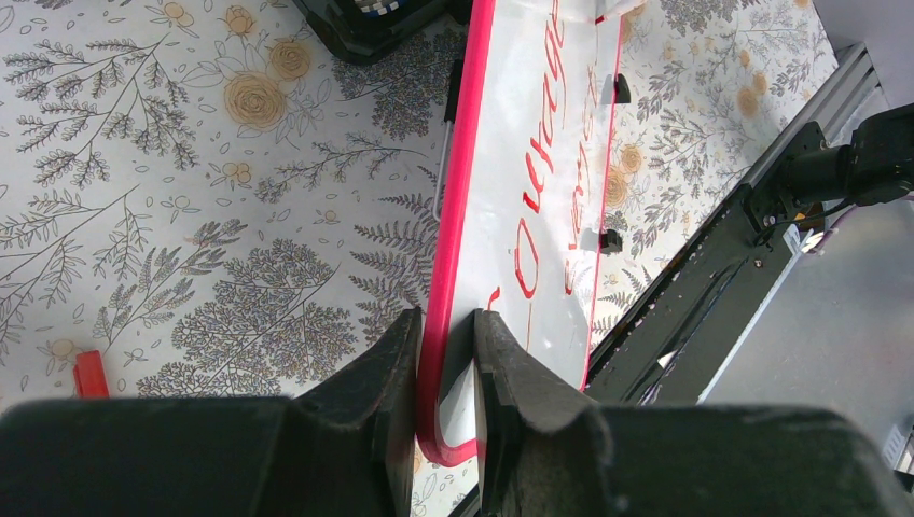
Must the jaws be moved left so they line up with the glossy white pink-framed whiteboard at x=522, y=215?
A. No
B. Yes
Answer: A
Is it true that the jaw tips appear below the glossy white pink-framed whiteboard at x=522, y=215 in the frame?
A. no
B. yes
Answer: B
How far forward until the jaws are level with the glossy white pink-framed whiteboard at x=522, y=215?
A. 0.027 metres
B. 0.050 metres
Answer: B
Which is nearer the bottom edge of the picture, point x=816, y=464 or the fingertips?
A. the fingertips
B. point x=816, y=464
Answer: B
